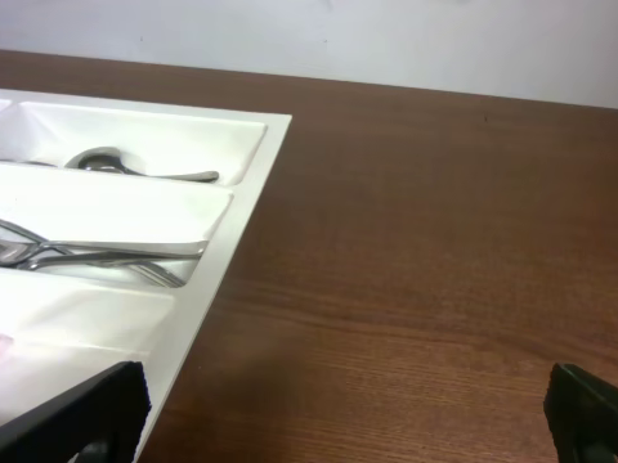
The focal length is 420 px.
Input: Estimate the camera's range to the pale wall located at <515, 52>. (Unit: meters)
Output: 0.523
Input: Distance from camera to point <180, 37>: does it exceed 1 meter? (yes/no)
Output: no
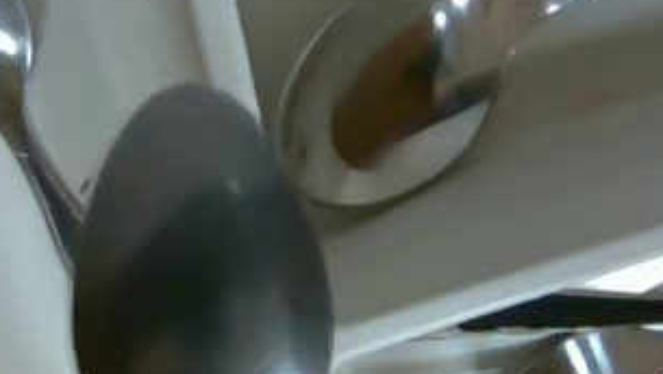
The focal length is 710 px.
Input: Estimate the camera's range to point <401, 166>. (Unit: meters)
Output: 0.146
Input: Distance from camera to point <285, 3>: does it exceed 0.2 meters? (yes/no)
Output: no
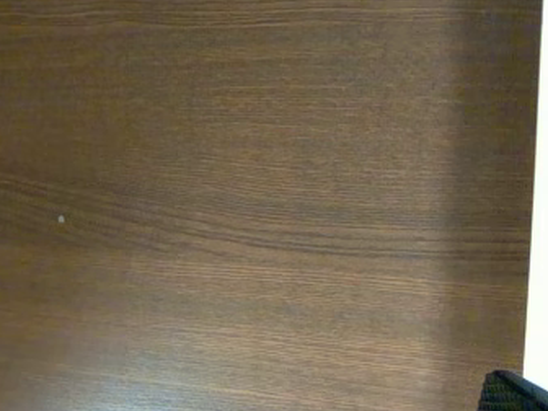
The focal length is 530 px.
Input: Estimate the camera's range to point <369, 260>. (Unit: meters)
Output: 0.377
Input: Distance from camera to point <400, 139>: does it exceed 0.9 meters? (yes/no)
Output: no
